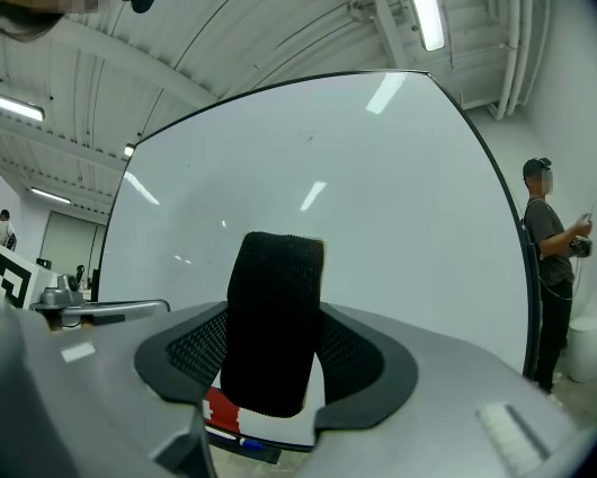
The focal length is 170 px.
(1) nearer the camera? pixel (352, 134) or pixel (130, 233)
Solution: Pixel (352, 134)
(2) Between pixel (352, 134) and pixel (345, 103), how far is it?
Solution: 10.9 cm
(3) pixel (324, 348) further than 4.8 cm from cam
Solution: Yes
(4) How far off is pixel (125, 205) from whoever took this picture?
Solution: 39.0 cm
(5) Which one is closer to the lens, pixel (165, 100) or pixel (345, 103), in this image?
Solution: Pixel (345, 103)
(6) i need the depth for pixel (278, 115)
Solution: 35.4 cm
